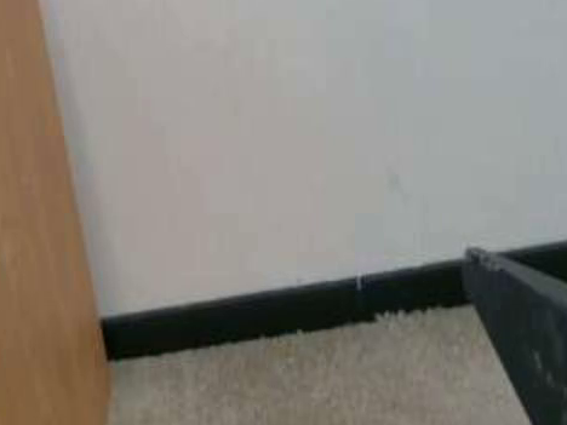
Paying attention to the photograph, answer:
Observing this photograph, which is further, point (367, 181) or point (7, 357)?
point (367, 181)

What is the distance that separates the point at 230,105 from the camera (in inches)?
28.51

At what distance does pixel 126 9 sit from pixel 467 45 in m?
0.402

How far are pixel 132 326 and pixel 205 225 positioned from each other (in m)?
0.152

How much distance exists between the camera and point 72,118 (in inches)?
27.29

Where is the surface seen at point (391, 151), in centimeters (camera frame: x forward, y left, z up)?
(78.1, -13.3, 5.7)

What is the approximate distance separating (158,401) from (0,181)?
37.8 cm

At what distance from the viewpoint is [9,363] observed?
43.0cm

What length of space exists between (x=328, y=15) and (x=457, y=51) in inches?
6.28

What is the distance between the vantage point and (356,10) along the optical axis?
27.97 inches

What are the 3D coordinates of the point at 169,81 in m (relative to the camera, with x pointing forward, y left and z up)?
(0.702, 0.138, 0.118)

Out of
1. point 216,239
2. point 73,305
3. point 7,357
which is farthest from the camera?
point 216,239

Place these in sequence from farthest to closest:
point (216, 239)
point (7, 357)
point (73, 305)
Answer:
point (216, 239)
point (73, 305)
point (7, 357)

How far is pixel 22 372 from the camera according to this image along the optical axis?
0.455 m

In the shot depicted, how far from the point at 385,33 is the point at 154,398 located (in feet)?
1.470

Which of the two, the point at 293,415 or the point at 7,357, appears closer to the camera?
the point at 7,357

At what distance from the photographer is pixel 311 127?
752 mm

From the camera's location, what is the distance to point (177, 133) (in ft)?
2.378

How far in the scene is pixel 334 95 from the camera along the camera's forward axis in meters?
0.741

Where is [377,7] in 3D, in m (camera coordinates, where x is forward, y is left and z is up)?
(0.713, -0.105, 0.177)

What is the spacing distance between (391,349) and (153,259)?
33.0 cm

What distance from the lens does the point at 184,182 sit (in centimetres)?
74.8
